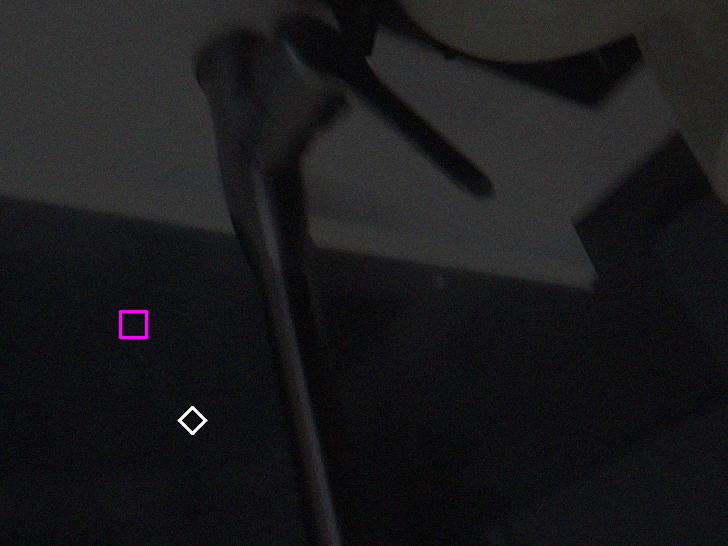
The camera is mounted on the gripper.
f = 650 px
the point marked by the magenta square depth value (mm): 329
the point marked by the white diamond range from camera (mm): 314
